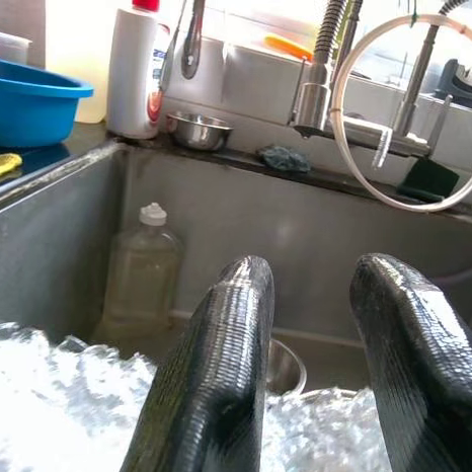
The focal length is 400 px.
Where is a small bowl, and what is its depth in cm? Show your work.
Pixel: (199, 131)
Opposite edges: (170, 128), (228, 135)
Size in the image = sqrt((228 - 170)^2 + (135 - 128)^2) = 58 px
Actual size: about 7.1 cm
Distance from the camera = focal length * actual size / size in the image = 400 * 7.1 / 58 = 49.0 cm
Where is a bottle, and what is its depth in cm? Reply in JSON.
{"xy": [139, 278], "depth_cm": 47.7}
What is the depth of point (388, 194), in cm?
52.4
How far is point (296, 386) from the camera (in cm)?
45.5
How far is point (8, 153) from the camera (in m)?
0.318
